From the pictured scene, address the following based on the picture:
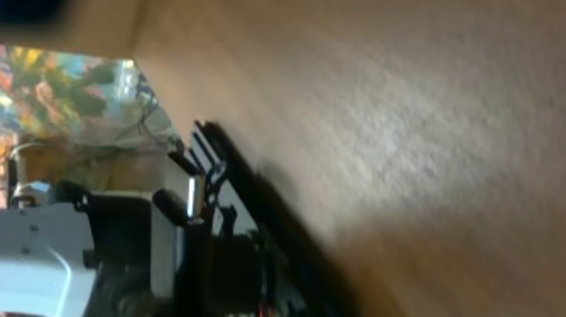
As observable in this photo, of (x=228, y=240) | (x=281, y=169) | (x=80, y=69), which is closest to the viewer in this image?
(x=228, y=240)

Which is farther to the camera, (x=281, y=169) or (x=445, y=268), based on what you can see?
(x=281, y=169)

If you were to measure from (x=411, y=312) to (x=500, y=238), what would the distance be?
0.076 metres

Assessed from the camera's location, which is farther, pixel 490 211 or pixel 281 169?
pixel 281 169

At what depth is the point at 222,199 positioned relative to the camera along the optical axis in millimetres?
490

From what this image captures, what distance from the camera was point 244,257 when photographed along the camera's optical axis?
0.416 meters

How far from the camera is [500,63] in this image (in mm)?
295

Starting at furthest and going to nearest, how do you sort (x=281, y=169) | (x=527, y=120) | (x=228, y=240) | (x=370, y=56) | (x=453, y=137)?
1. (x=281, y=169)
2. (x=228, y=240)
3. (x=370, y=56)
4. (x=453, y=137)
5. (x=527, y=120)

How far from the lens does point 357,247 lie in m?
0.382

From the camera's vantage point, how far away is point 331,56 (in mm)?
409

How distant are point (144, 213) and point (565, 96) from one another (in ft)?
0.839

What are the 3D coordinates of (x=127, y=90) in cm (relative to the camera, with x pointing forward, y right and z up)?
(249.8, -73.3, 32.2)

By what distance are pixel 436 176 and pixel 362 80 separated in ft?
0.291

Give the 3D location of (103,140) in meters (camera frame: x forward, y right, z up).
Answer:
(2.552, -0.864, 0.084)

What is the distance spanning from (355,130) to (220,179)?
0.155 metres

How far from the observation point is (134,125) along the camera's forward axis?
255.6cm

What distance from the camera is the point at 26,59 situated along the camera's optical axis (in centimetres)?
224.5

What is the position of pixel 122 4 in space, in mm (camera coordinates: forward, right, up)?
(801, -244, 237)

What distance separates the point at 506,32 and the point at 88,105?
2.382 meters

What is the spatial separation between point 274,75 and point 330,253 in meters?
0.162

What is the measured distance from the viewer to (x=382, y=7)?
1.204 feet

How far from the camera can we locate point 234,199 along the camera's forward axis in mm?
476

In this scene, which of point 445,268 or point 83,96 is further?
point 83,96
